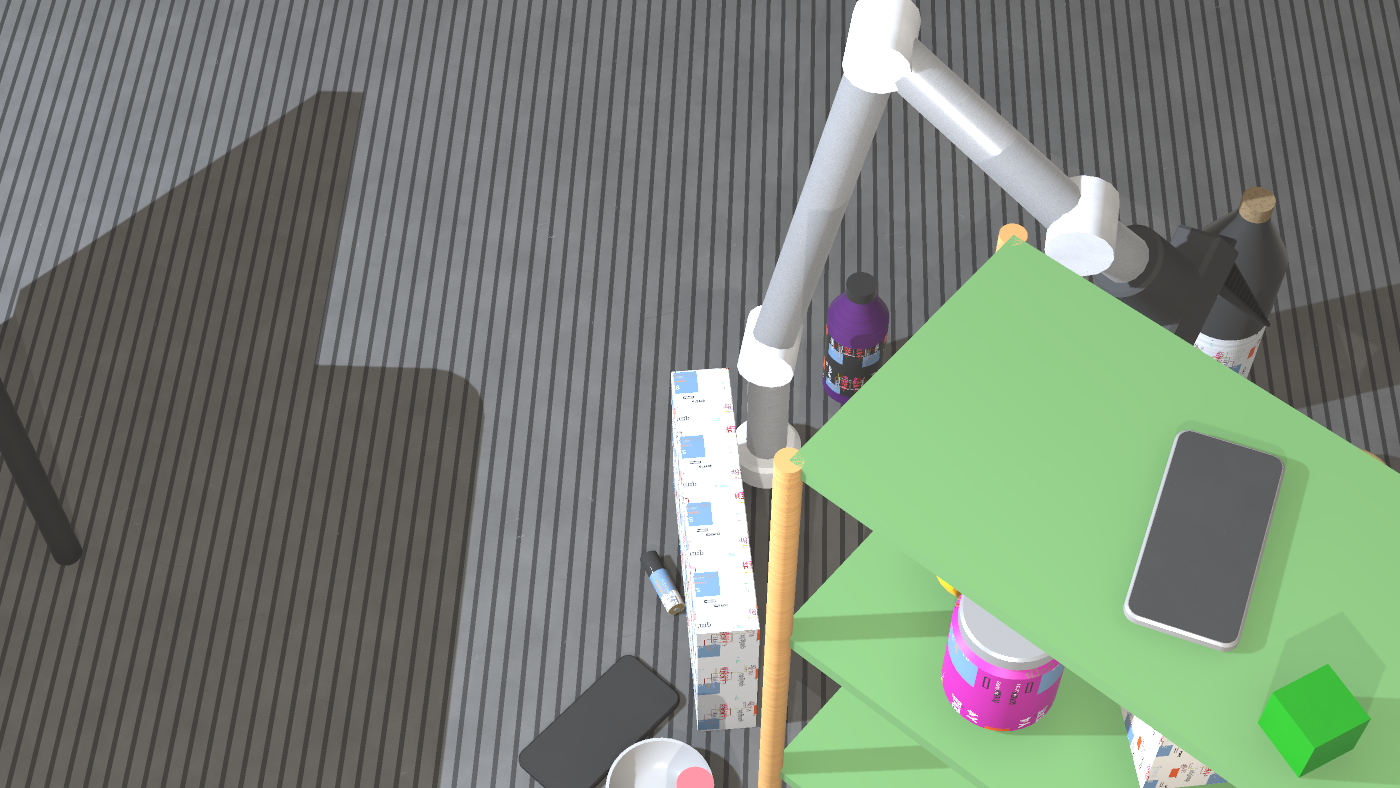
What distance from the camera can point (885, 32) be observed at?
1.566 m

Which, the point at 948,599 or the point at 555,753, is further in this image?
the point at 555,753

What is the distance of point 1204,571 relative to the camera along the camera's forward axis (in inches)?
48.91

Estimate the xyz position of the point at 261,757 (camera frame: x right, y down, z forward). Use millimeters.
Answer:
(-402, 334, 1918)

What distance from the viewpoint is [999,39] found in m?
2.438

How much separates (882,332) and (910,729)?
2.248ft

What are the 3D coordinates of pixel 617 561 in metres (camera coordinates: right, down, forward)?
(-0.080, 0.163, 2.036)

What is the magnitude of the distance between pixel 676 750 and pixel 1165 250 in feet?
2.090

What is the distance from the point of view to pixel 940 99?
158.1 centimetres

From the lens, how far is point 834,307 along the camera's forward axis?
205.7 cm

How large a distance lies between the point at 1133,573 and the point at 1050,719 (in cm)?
22.6

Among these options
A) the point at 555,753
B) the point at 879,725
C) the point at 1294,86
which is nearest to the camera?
the point at 879,725

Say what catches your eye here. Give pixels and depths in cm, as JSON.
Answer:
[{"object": "battery", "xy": [662, 582], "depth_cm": 200.2}, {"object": "phone", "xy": [1205, 540], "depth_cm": 125.5}]

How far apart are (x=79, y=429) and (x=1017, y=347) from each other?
3.757 ft

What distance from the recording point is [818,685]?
1.959m

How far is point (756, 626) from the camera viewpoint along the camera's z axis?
178.0 centimetres

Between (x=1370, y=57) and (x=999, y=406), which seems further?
(x=1370, y=57)

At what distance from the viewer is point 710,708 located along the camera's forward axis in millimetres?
1894
